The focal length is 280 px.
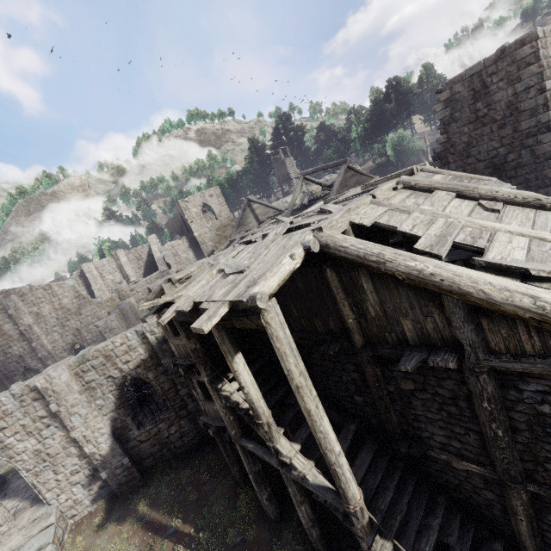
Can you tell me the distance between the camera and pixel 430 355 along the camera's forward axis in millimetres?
5488

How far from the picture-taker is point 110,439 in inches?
540

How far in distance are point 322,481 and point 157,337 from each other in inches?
399

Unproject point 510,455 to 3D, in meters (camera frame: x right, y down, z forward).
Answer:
(4.61, 3.53, 5.39)

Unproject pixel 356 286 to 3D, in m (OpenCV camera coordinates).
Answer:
(1.87, 0.25, 6.34)

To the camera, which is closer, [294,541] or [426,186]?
[426,186]

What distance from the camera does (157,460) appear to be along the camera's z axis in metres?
14.9

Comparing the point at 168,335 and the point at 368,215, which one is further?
the point at 168,335

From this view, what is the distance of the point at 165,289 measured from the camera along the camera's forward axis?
332 inches

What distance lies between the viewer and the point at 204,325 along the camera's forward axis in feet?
16.6

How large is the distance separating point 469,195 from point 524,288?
470 centimetres

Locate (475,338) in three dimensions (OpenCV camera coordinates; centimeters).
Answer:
(363, 115, 500)

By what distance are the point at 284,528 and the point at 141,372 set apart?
30.7 ft

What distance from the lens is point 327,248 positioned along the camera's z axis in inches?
243

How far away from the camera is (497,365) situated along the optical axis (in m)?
4.91

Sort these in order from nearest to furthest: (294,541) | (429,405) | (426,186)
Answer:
(429,405), (426,186), (294,541)

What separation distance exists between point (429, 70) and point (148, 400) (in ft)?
290

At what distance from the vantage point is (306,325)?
26.5ft

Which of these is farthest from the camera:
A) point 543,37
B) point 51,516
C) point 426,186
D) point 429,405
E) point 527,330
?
point 51,516

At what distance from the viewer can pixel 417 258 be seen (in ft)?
17.1

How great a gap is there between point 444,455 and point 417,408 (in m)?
1.25

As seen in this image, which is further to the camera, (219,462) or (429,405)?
(219,462)

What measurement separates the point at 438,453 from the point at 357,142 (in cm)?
7875
